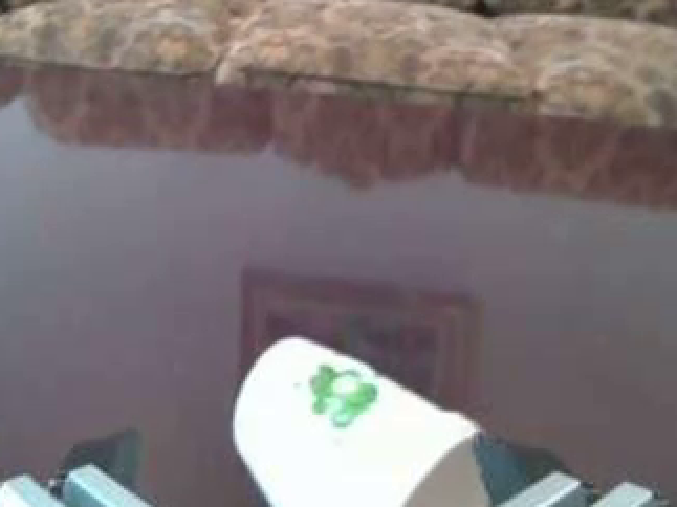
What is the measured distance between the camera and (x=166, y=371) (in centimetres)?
41.7

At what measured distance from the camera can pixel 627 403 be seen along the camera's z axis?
17.43 inches

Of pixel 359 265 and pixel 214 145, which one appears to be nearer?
pixel 359 265

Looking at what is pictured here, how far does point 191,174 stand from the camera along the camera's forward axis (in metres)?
0.657

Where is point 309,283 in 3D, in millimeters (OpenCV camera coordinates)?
(-24, 16, 516)

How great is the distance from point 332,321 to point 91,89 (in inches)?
20.64

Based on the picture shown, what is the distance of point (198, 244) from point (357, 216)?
0.476 ft

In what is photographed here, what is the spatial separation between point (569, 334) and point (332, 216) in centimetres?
21.0

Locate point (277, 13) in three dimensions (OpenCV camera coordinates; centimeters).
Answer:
(-13.6, -39.1, 145.9)

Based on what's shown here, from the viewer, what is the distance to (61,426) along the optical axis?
369 mm

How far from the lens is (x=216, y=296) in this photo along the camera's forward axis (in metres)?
0.490

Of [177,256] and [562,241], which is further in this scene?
[562,241]

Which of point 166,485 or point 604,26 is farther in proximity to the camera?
point 604,26

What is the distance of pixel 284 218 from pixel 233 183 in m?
0.074

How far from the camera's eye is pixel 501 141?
791 millimetres

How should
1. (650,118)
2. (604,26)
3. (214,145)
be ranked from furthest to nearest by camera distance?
(604,26), (650,118), (214,145)

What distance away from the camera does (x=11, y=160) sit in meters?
0.651

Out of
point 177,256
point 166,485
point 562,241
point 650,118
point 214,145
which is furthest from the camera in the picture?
point 650,118

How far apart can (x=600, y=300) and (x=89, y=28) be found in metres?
1.035

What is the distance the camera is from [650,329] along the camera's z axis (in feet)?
1.686

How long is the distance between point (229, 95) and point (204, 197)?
264mm

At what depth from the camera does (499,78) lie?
1.217 metres

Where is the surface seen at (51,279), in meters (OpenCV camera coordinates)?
(-0.214, 0.014, 0.487)
